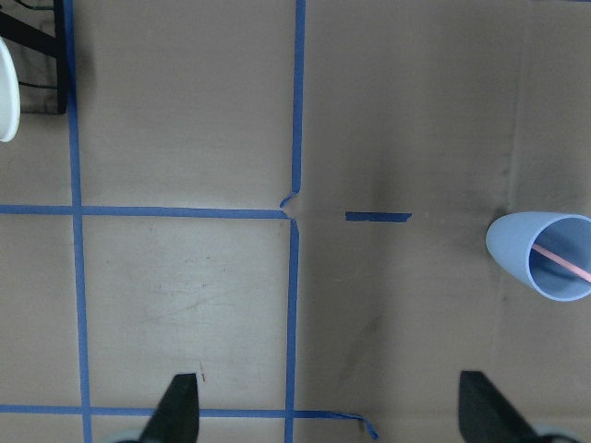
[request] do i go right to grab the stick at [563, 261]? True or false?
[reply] True
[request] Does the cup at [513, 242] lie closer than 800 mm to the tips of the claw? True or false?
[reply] True
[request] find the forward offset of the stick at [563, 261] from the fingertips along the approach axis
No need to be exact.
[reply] Along where the gripper points, the separation between its tips and the stick at [563, 261] is 250 mm.
